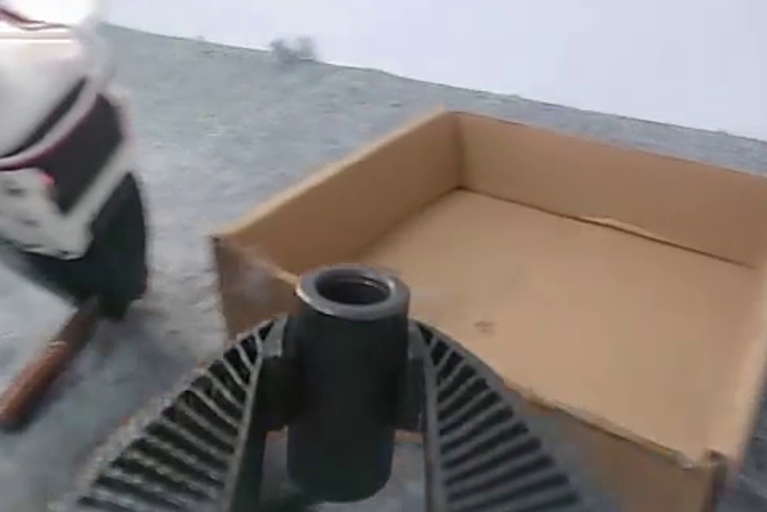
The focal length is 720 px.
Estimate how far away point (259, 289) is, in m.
0.221
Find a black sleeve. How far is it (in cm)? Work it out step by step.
Pixel: (345, 418)
Opposite edges: (341, 267), (341, 501)
Span in pixels = 501 − 267 = 234 px
Real span ≈ 3.9 cm
Distance = focal length × real span ÷ span in pixels = 720 × 3.9 ÷ 234 = 12.0 cm
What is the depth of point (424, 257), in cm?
29.5
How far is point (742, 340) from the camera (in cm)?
24.8
